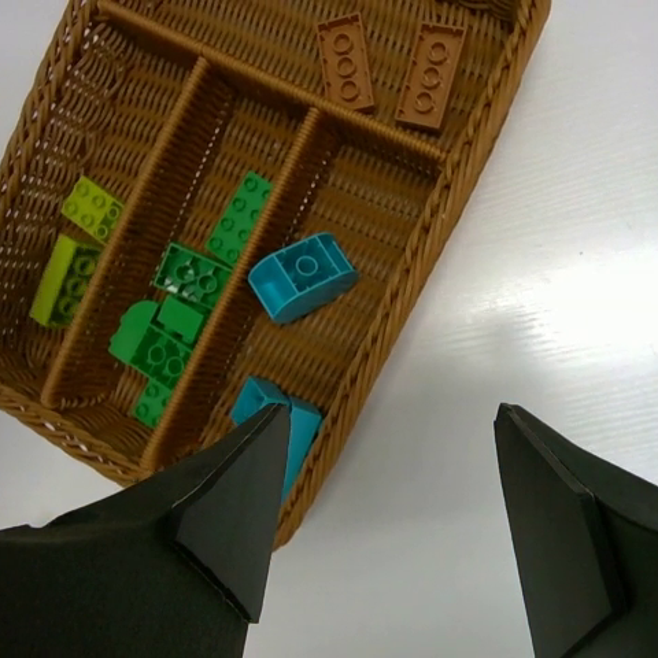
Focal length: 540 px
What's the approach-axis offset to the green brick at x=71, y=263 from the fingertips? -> ~8.4 inches.
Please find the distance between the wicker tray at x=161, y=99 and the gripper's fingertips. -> ~14.3 inches.
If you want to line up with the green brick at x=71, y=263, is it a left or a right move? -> Left.
